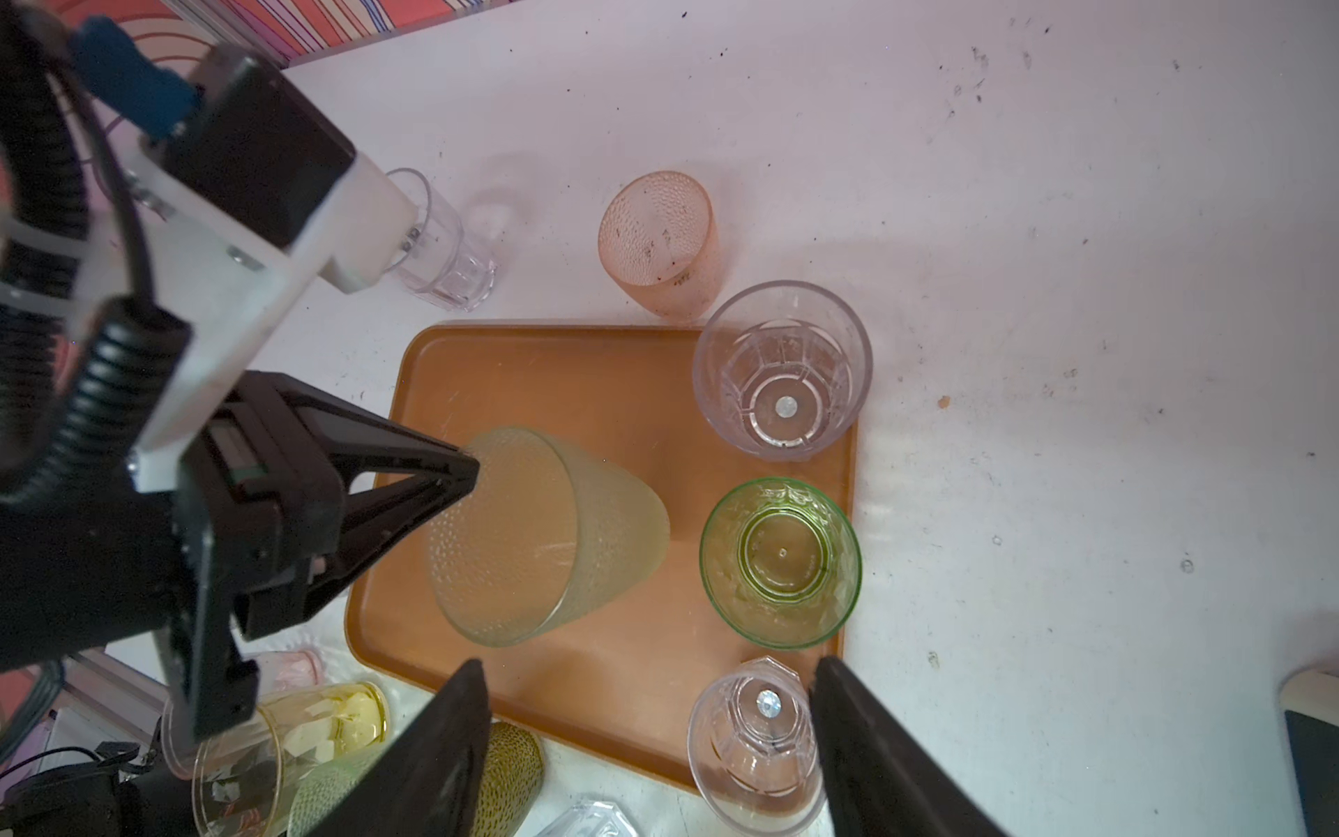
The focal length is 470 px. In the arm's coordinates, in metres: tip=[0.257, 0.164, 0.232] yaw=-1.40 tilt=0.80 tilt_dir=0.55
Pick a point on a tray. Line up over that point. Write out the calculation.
Tray: pixel (602, 684)
Where the gripper would land: (758, 596)
Offset right in the picture ≈ -0.108 m
Offset up in the picture ≈ -0.055 m
Picture right, in the arm's axes = (cos(yaw), sin(yaw)) = (cos(-1.40), sin(-1.40)) = (0.170, -0.985)
Picture up, in the arm's axes = (-sin(yaw), cos(yaw)) = (0.985, 0.170)
Move = offset right × picture right + offset up × picture up = -0.108 × (0.170, -0.985) + (-0.055) × (0.985, 0.170) = (-0.073, 0.097) m
New position = tip + move = (0.257, 0.164) + (-0.073, 0.097) = (0.184, 0.261) m
Length of the move = √((-0.073)² + 0.097²) = 0.121 m
Already lined up (within 0.02 m)? 0.121 ≥ 0.02, so no
